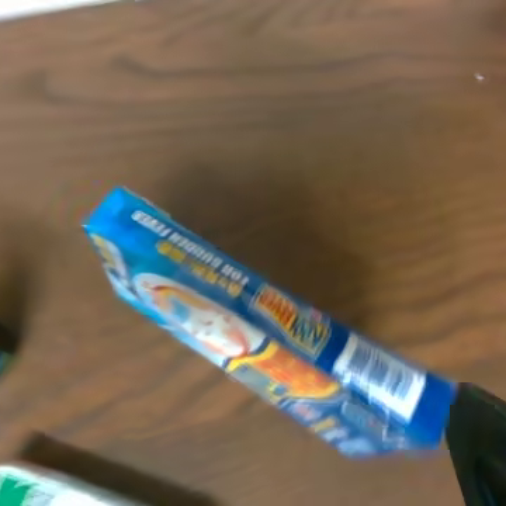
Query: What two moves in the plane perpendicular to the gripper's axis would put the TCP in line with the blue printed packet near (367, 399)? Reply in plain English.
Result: In the end effector's frame, pointing the fingers straight at the blue printed packet near (367, 399) calls for a shift of 0.056 m right and 0.054 m down.
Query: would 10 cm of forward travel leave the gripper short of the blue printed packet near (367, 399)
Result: no
